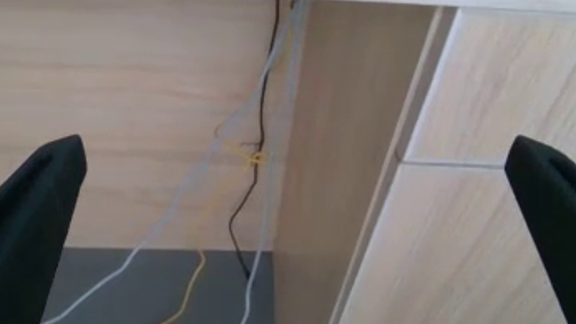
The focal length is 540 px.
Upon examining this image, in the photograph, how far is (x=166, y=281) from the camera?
1.203 m

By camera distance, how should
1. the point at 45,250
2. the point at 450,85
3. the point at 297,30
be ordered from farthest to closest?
the point at 297,30, the point at 450,85, the point at 45,250

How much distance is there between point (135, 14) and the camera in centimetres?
86.4

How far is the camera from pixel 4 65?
917mm

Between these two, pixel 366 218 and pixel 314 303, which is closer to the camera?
pixel 366 218

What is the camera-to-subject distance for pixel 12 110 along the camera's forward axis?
983 millimetres

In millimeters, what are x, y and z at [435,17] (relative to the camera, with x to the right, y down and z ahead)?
(89, -87, 345)

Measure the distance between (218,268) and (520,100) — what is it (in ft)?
3.108

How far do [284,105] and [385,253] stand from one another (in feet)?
1.708

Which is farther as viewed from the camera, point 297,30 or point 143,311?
point 143,311

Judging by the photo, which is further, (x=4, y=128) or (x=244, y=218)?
(x=244, y=218)

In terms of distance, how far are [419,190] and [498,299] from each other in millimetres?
196

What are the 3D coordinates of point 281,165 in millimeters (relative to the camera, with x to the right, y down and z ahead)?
(-15, 9, 1086)

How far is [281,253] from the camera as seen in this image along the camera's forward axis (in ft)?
3.538

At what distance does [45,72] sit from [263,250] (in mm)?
613

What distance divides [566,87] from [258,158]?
0.737 m

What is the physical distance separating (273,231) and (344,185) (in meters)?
0.675

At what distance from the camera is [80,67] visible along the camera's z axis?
926 mm

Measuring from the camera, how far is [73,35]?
0.885m

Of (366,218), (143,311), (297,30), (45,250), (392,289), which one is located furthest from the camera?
(143,311)

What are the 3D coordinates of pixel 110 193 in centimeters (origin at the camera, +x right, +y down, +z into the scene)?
(-37.0, 6.7, 113.8)

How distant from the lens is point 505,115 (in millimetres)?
390

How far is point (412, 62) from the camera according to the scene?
0.382 metres
